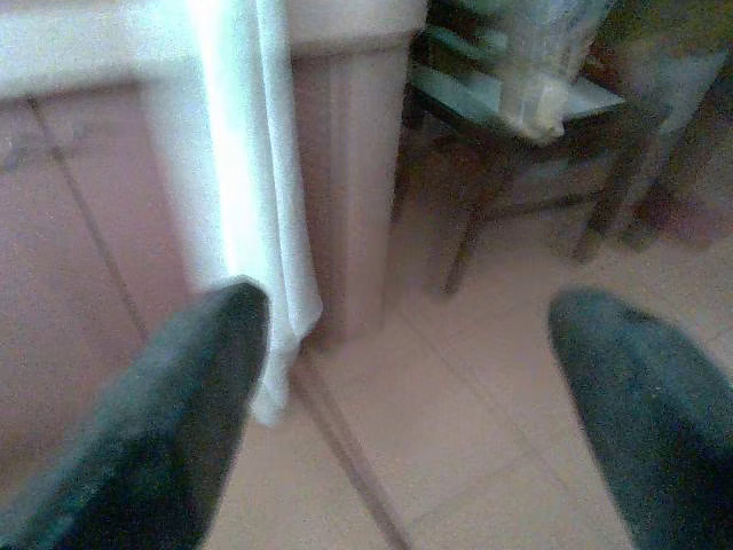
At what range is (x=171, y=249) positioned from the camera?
682 mm

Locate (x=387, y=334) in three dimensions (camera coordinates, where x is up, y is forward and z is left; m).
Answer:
(-0.151, 1.038, -0.054)

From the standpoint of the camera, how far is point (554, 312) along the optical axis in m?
0.099

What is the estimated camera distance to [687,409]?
61 mm

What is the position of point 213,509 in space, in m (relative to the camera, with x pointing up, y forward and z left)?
(-0.039, 0.073, 0.024)

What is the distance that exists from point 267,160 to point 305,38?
141 millimetres

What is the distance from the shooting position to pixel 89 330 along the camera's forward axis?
0.715 meters

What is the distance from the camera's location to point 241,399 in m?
0.083

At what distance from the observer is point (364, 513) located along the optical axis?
792mm

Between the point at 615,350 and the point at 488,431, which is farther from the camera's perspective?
the point at 488,431

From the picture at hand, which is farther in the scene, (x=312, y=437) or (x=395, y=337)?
(x=395, y=337)

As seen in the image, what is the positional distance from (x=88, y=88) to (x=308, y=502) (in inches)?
28.10

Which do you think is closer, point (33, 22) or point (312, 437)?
point (33, 22)

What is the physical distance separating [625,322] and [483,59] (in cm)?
80.5

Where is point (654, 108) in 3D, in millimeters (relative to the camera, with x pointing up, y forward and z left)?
(320, 906, -585)

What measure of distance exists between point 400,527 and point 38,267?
691 mm

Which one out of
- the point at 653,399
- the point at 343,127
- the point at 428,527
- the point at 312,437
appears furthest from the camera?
the point at 312,437

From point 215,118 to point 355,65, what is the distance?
201 millimetres

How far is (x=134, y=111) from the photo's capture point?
1.702 ft

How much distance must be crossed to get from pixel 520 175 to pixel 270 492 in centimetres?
78.9

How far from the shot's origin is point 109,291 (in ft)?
2.232

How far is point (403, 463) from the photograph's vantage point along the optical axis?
85.0 cm

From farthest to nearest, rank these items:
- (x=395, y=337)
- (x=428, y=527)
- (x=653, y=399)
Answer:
1. (x=395, y=337)
2. (x=428, y=527)
3. (x=653, y=399)
